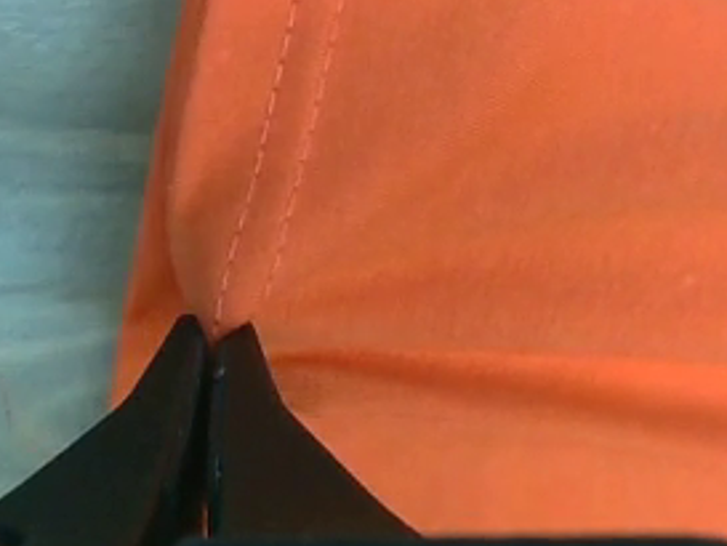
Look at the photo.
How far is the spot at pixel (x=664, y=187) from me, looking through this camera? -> Its depth is about 17.5 cm.
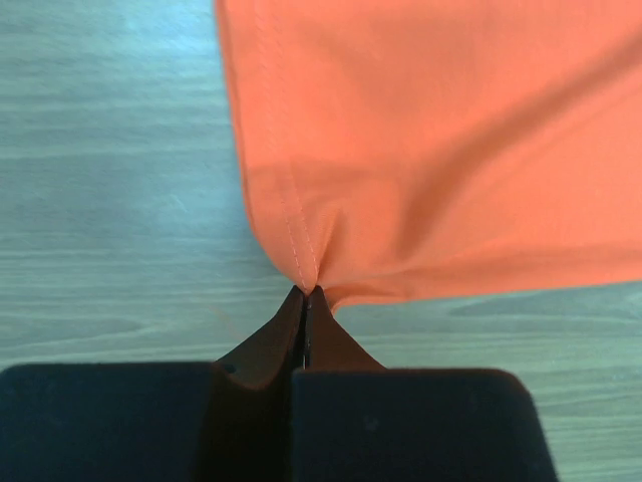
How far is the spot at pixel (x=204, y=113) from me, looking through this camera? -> Its depth is about 14.6 cm.
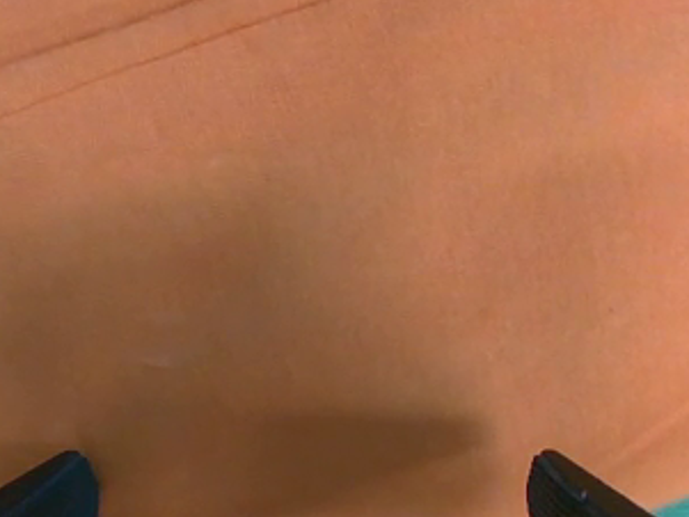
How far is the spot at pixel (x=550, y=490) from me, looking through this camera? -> Its depth is about 13.0 cm.
